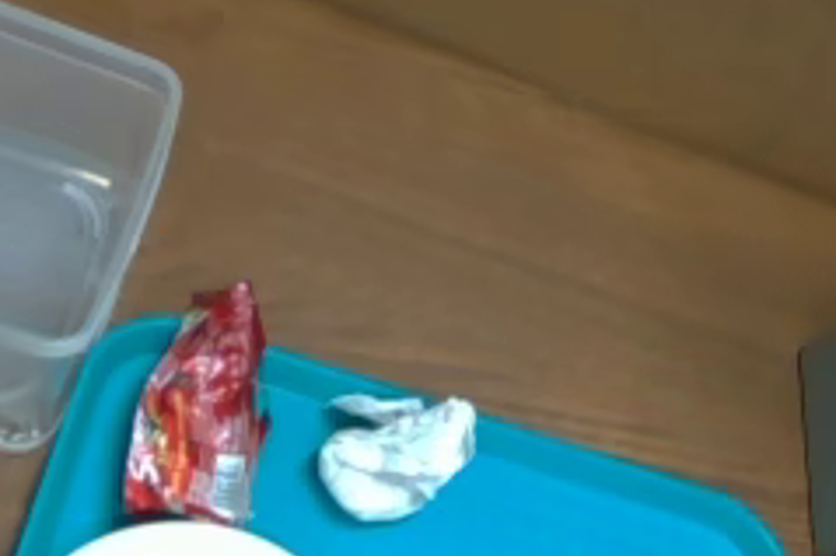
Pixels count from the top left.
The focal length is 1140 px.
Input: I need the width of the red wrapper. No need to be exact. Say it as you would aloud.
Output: Six centimetres
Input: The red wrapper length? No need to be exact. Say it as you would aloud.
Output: Eleven centimetres
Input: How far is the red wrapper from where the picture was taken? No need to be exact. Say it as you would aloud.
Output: Fifty-seven centimetres
